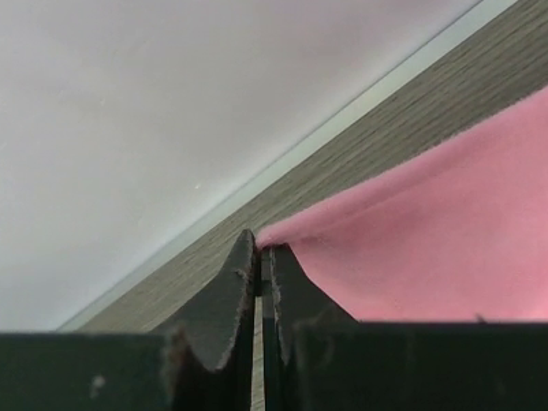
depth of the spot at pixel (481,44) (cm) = 20.9
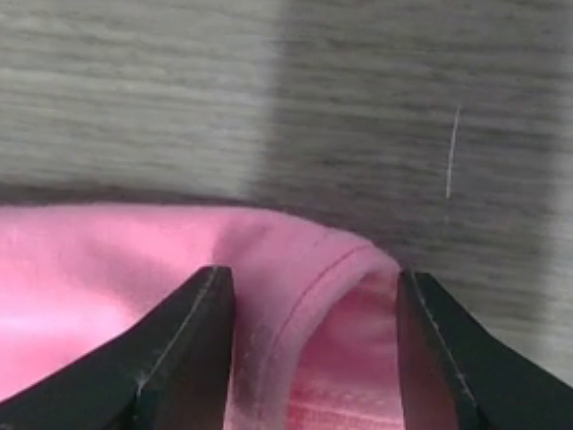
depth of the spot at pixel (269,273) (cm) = 14.7
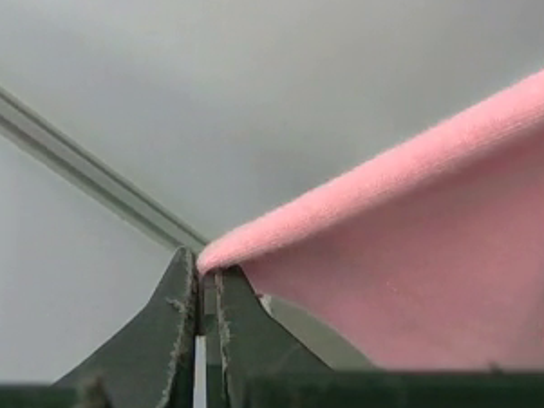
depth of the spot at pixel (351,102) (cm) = 79.7
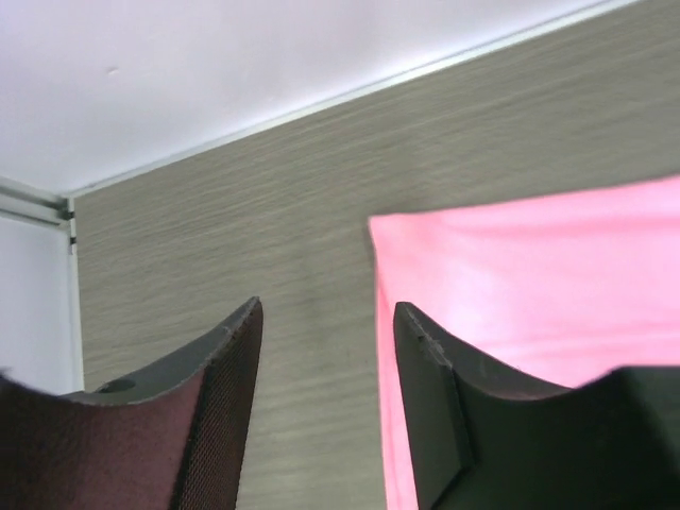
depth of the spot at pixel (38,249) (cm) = 44.6
